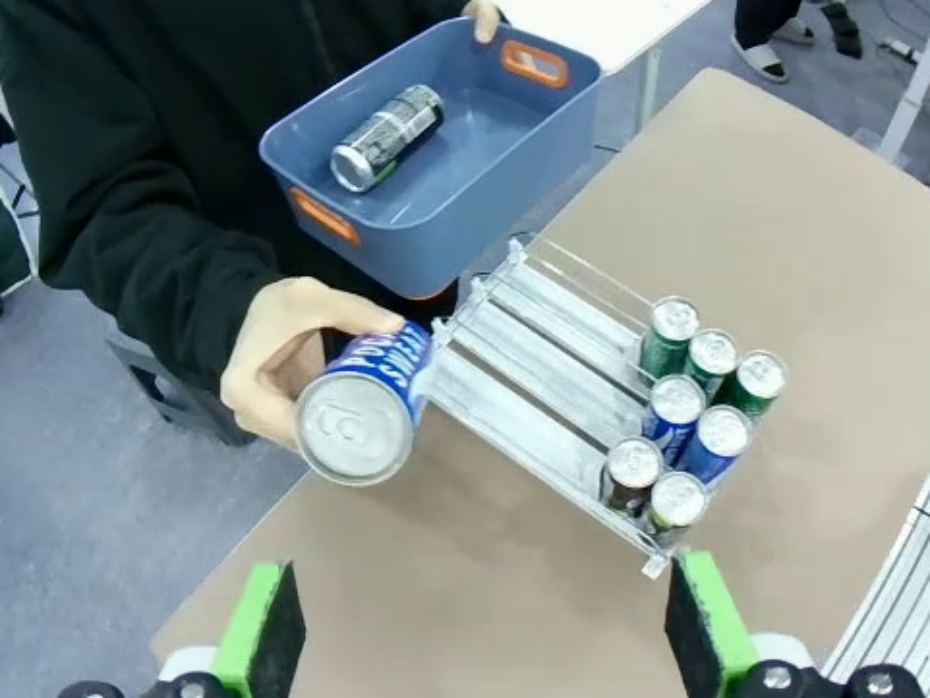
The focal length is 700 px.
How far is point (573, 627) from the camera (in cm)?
68.9
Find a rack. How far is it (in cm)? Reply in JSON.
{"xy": [542, 376], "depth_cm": 81.8}
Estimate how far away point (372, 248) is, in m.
0.536
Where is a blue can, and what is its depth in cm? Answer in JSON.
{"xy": [722, 436], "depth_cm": 62.7}
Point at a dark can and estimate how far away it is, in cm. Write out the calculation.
Position in the image: (403, 124)
Endpoints: (371, 118), (403, 157)
Size in the image = √((403 − 371)² + (157 − 118)²) = 50 px
Physical size ≈ 4.7 cm
Distance from the camera = focal length × physical size ÷ size in the image = 700 × 4.7 ÷ 50 = 65.8 cm
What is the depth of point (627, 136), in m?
2.226
